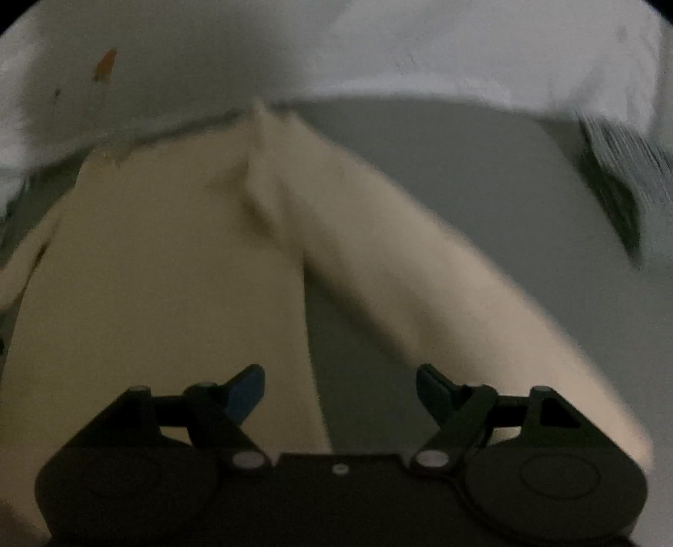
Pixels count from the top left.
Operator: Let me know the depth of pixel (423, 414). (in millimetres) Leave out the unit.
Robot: 183
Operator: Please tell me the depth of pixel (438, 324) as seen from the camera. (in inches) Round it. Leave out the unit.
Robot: 8
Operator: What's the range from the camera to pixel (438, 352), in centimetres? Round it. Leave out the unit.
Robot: 20
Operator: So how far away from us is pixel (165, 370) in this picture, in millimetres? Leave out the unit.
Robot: 201
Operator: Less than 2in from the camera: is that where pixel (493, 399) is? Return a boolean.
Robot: False
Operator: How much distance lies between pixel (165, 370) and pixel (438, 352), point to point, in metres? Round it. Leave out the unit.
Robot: 0.20
